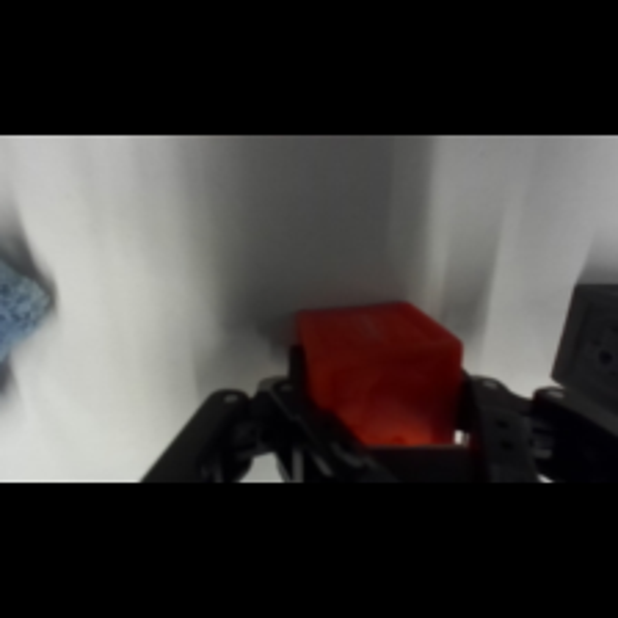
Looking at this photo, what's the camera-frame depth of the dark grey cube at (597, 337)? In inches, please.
6.4 in

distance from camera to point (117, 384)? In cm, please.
16.3 cm

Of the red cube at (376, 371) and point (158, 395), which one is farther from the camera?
point (158, 395)

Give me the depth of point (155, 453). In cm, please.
17.5 cm

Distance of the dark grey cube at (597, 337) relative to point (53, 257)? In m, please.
0.254 m

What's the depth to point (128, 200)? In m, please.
0.142 m

